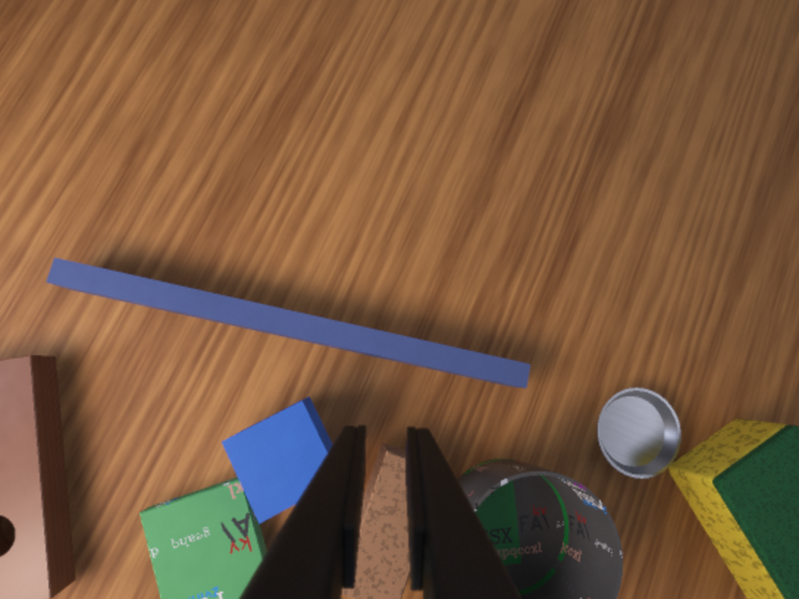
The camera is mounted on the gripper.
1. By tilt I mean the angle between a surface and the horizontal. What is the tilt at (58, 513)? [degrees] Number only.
90
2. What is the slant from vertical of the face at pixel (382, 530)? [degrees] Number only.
90
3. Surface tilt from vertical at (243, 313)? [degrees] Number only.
90
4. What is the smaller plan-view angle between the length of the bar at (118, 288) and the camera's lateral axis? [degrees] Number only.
12
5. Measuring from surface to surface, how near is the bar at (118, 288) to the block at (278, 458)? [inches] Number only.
1.2
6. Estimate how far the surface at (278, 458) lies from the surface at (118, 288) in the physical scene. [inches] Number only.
5.0
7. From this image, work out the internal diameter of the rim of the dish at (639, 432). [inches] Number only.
2.0
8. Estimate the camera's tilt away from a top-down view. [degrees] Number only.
12
